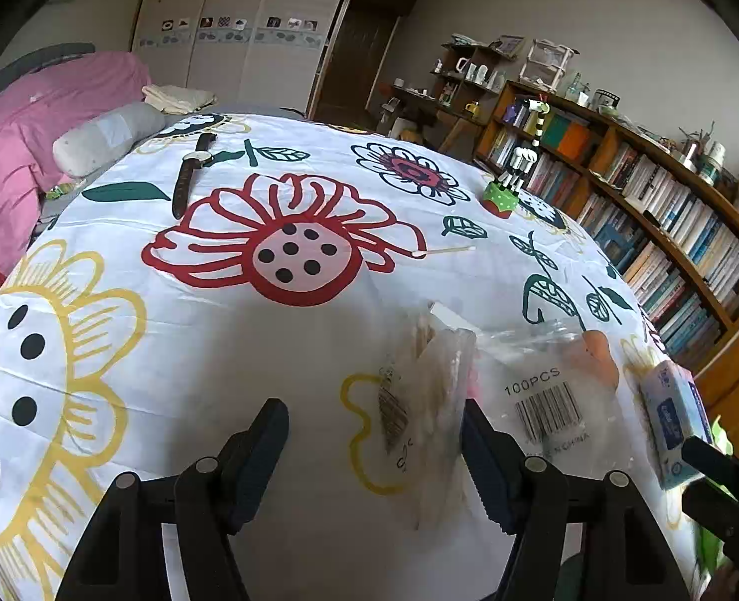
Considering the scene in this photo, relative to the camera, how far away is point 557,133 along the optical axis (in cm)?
112.7

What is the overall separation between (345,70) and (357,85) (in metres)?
0.33

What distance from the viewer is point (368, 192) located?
28.0cm

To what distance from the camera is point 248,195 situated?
0.22 meters

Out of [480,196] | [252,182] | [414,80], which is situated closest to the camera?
[252,182]

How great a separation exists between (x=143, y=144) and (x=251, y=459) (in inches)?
15.18

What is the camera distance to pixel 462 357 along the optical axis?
12.7cm

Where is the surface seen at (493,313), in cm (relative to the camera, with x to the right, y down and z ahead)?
(9.0, 0.9, 21.0)

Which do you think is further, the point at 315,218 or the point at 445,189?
the point at 445,189

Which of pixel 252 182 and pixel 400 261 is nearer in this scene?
pixel 400 261

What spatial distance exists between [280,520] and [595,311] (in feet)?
1.17

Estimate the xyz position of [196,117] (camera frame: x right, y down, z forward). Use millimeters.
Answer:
(-263, -284, 355)

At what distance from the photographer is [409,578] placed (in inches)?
3.28

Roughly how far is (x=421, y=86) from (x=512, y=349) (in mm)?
3320

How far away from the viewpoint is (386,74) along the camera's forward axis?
12.179 feet

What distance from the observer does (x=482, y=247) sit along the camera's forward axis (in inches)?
10.77

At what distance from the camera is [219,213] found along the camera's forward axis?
0.20 metres

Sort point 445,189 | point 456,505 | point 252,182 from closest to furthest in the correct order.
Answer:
point 456,505, point 252,182, point 445,189

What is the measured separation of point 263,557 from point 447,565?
0.07 meters

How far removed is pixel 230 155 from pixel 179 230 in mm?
137

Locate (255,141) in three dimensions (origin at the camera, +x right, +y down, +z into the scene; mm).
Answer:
(-133, -188, 310)

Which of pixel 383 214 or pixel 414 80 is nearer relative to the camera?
pixel 383 214

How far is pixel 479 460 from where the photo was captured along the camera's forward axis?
0.09 meters
